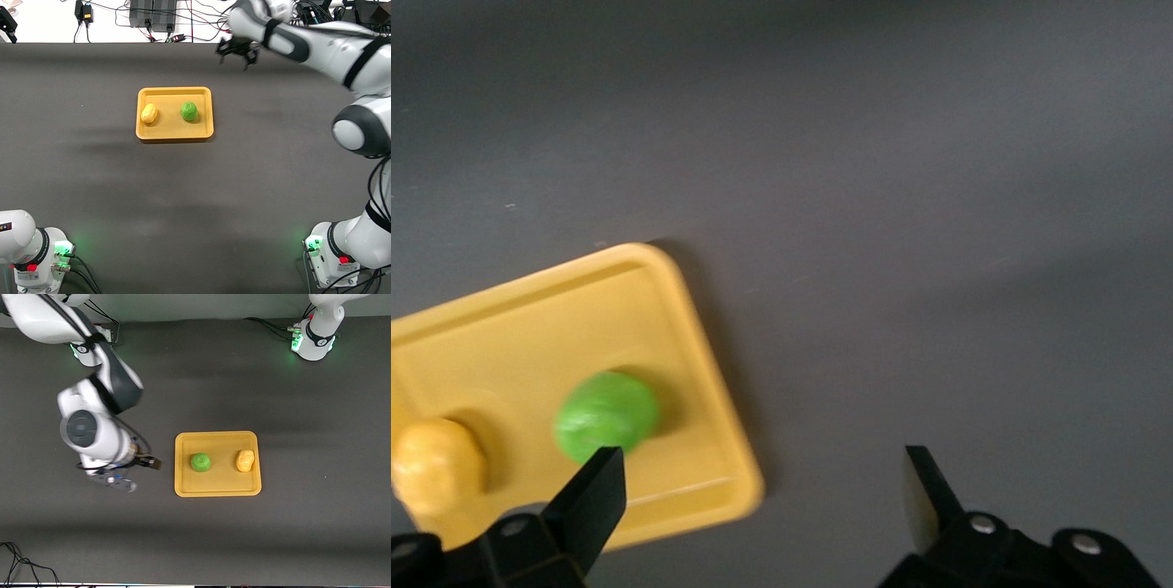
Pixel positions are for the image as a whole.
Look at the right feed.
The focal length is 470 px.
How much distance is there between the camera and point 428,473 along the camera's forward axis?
0.385 meters

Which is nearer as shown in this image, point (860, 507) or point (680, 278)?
point (680, 278)

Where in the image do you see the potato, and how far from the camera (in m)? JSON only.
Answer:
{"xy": [436, 463], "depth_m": 0.388}

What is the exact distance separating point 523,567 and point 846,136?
0.338 meters

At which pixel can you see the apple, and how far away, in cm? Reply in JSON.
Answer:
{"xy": [608, 415], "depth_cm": 35.8}

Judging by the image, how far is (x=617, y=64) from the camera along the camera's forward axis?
14.13 inches

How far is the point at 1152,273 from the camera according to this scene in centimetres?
37.8

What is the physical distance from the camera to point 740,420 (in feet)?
1.397

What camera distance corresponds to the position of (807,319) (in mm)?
401

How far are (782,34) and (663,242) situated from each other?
0.183m

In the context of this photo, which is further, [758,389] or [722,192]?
[758,389]

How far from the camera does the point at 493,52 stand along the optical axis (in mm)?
361

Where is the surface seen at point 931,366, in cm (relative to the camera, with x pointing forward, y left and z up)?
(40.6, -12.6, -6.1)

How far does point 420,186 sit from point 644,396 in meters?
0.254

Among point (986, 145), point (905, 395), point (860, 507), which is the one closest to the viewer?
point (986, 145)

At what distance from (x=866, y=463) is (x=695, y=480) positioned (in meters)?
0.160

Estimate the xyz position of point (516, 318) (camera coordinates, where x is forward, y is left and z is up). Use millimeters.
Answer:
(411, 235, -20)

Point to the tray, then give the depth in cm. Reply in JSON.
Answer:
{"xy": [512, 342], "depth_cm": 41.6}

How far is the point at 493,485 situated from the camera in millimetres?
450

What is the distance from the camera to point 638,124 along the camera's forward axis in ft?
1.209
